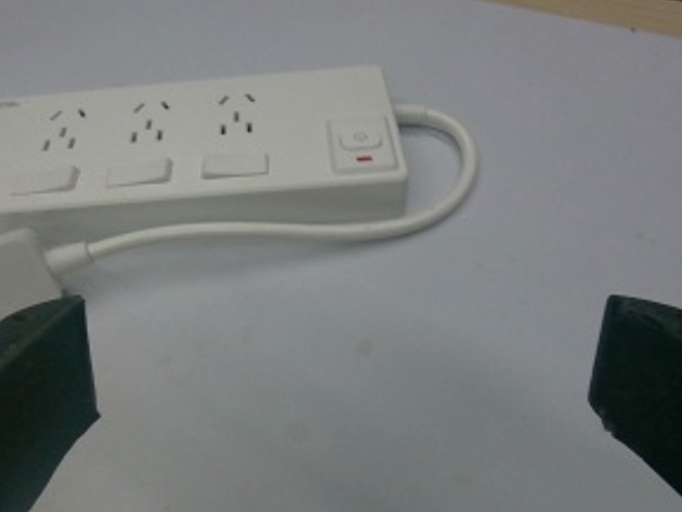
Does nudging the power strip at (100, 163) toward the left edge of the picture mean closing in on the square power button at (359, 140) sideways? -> no
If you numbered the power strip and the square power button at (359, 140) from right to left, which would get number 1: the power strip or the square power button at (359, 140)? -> the square power button
